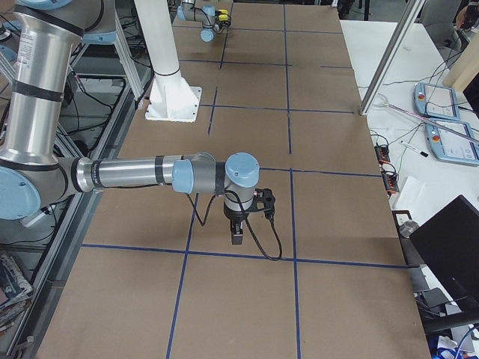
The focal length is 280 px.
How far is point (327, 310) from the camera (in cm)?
91.1
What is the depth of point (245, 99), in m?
1.515
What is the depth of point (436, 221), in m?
0.862
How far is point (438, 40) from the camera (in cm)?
248.2
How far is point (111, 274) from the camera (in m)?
0.979
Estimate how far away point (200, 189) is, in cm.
61.9
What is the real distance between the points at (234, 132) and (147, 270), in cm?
73.8
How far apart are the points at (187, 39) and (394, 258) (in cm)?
175.6
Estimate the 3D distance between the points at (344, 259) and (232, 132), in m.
0.763
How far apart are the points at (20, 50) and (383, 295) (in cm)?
118.7
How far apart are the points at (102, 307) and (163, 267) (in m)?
0.226
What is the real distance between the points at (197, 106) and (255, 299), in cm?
98.7
